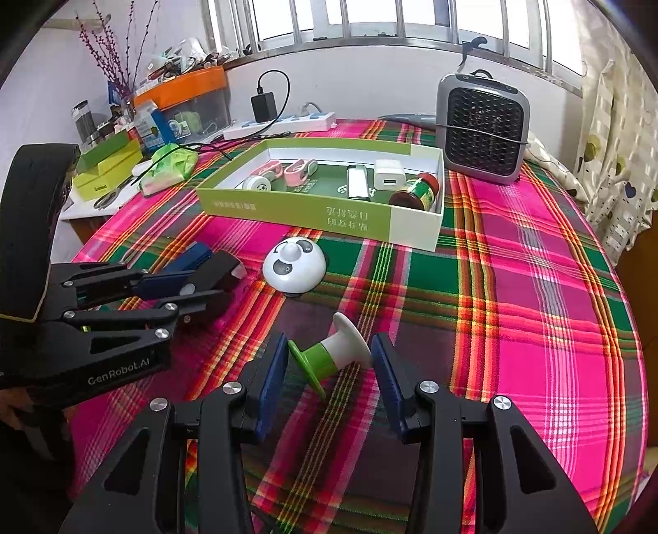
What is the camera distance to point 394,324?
0.477 feet

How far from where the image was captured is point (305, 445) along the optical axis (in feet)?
0.340

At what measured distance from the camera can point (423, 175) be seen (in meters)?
0.204

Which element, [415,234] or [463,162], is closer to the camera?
[415,234]

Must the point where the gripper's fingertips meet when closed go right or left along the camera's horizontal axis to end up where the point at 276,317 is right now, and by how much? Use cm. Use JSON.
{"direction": "left", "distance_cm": 3.3}

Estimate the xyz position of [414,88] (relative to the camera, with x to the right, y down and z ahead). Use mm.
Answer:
(219, -471, 479)

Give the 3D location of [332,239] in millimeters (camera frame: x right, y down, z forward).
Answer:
(4, -29, 204)

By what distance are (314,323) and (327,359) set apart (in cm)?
4.5

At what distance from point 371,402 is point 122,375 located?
119mm

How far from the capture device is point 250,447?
103 mm

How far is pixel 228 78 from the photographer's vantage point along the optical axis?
1.837ft

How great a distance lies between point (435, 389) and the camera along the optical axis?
0.073 meters

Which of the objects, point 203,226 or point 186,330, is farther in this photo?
point 203,226

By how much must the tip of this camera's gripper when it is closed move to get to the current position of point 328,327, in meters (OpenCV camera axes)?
(0.000, -0.005, 0.021)

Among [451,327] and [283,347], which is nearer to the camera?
[283,347]

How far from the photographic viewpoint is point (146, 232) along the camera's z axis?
0.260m

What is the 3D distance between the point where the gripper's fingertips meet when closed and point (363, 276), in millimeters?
61

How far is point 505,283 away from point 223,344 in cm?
20.2

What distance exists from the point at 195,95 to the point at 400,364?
0.740 m

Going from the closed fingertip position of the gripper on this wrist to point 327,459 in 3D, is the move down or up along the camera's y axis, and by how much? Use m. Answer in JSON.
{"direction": "down", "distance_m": 0.052}

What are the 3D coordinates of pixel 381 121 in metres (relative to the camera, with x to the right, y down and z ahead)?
(0.114, -0.328, 0.460)

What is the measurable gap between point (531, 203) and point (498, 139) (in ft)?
0.286

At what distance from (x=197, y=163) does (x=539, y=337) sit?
0.545 m

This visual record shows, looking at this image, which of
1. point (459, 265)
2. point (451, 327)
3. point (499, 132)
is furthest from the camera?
point (499, 132)

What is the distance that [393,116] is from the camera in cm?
44.7

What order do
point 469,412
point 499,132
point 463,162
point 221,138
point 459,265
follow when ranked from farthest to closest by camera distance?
1. point 221,138
2. point 463,162
3. point 499,132
4. point 459,265
5. point 469,412

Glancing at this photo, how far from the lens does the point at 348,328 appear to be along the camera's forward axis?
11.1 centimetres
